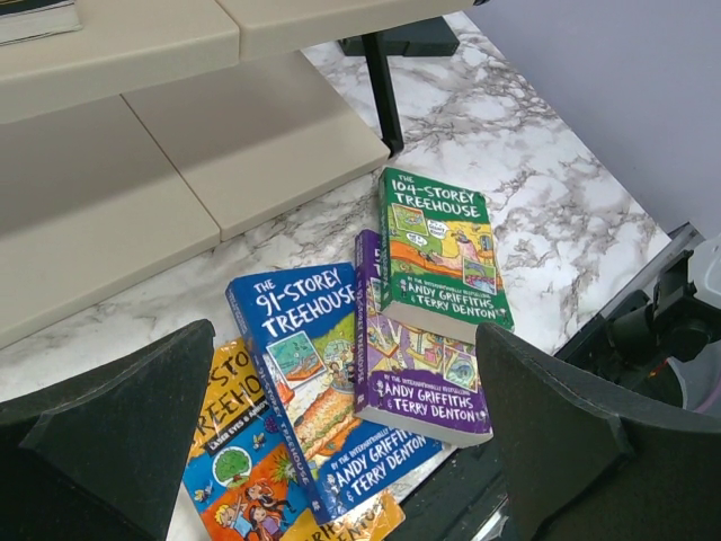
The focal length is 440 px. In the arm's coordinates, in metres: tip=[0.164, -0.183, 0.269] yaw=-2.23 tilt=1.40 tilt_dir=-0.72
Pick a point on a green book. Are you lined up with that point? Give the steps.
Green book: pixel (442, 284)
Going straight down, the gripper lands at: (259, 440)
Offset right in the picture ≈ 0.154 m
Offset up in the picture ≈ 0.146 m
Picture right, in the arm's axes = (cos(yaw), sin(yaw)) = (cos(-2.23), sin(-2.23)) = (-0.612, -0.790)
Picture up, in the arm's axes = (-sin(yaw), cos(yaw)) = (0.790, -0.612)
Move = offset right * picture right + offset up * picture up = 0.154 * (-0.612, -0.790) + 0.146 * (0.790, -0.612) = (0.021, -0.211) m
Target = tip + move = (0.164, -0.183) + (0.021, -0.211) = (0.185, -0.394) m
Length of the move = sqrt(0.021^2 + (-0.211)^2) = 0.212 m
Lined up (within 0.02 m)? 0.212 >= 0.02, so no
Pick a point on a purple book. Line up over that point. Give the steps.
Purple book: pixel (417, 377)
Going straight down, the gripper lands at: (259, 440)
Offset right in the picture ≈ 0.126 m
Offset up in the picture ≈ 0.055 m
Picture right, in the arm's axes = (cos(yaw), sin(yaw)) = (cos(-2.23), sin(-2.23)) = (-0.612, -0.790)
Picture up, in the arm's axes = (-sin(yaw), cos(yaw)) = (0.790, -0.612)
Move = offset right * picture right + offset up * picture up = 0.126 * (-0.612, -0.790) + 0.055 * (0.790, -0.612) = (-0.034, -0.133) m
Target = tip + move = (0.164, -0.183) + (-0.034, -0.133) = (0.130, -0.316) m
Length of the move = sqrt((-0.034)^2 + (-0.133)^2) = 0.137 m
Lined up before moving (within 0.02 m)? 0.137 >= 0.02, so no
